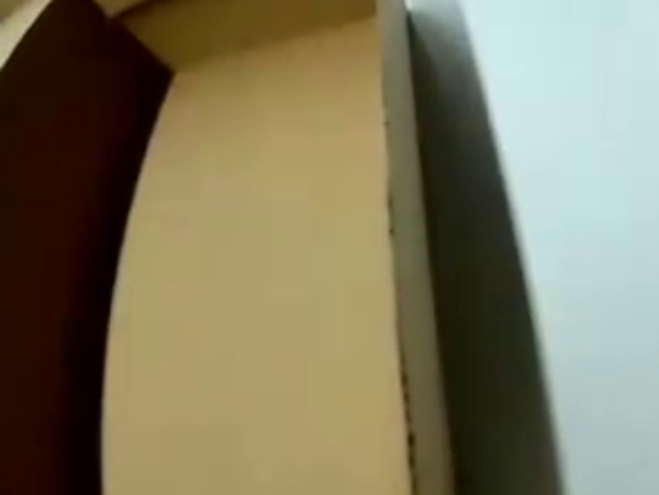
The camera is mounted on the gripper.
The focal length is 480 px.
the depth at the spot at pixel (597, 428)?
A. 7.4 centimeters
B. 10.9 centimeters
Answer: B.
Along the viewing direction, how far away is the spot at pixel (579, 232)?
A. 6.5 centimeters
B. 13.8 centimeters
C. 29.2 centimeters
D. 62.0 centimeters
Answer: B.
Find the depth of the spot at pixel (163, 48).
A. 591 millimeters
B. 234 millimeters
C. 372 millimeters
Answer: B.
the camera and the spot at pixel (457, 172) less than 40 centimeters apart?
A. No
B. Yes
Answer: B.
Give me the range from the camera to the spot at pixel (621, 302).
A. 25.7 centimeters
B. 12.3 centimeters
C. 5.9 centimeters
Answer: B.
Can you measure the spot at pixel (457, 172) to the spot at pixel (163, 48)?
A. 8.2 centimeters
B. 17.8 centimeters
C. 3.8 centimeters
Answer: B.
